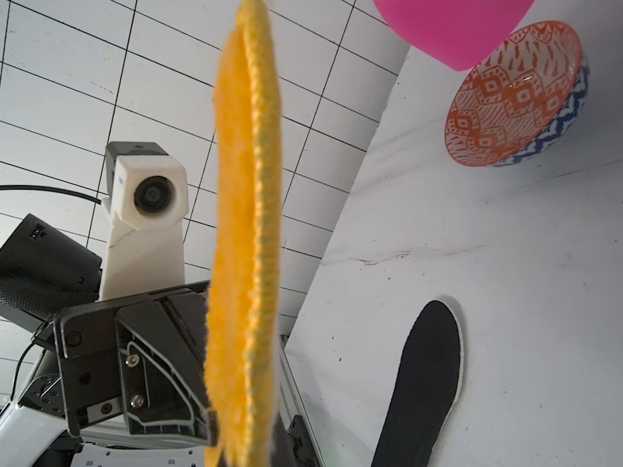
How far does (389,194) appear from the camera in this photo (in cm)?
55.4

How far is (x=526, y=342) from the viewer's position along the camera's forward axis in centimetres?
31.8

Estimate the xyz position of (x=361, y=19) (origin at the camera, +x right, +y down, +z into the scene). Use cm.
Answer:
(8.2, -35.4, 63.7)

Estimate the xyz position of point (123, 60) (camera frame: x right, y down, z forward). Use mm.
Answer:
(-313, -267, 523)

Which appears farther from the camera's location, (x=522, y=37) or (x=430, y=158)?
(x=430, y=158)

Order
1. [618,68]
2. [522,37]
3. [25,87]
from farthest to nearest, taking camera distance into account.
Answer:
[25,87] → [522,37] → [618,68]

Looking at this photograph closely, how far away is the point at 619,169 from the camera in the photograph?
0.30 metres

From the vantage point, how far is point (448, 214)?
43.5cm

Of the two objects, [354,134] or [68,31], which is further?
[354,134]

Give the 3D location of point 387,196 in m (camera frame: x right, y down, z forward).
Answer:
(0.112, -0.053, 0.557)

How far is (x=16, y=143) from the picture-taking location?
501 millimetres

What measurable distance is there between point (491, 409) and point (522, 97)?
0.870 ft

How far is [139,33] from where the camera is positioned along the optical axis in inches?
20.45

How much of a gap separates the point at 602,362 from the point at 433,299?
0.16m

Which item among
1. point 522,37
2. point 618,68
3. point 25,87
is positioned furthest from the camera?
point 25,87

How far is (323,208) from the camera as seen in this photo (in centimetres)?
71.9

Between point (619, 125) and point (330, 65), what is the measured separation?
0.44m

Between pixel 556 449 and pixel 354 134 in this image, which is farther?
pixel 354 134

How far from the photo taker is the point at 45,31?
47.5 centimetres

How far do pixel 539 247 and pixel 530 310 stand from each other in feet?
0.17

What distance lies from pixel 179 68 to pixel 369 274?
44.6 cm

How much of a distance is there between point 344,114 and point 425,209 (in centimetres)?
28.8

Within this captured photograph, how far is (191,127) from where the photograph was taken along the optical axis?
1.914 feet
